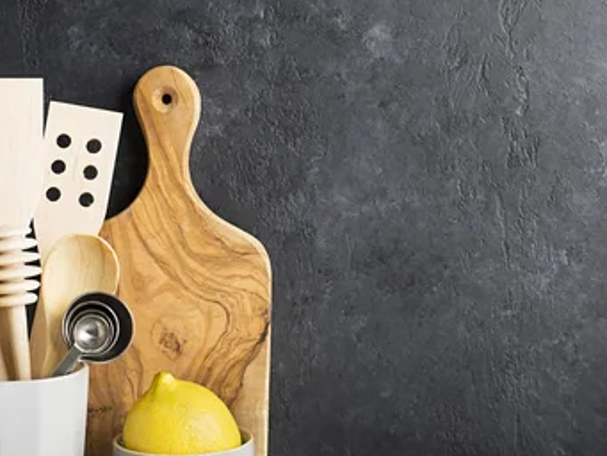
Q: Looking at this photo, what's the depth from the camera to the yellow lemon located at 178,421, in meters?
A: 1.128 m.
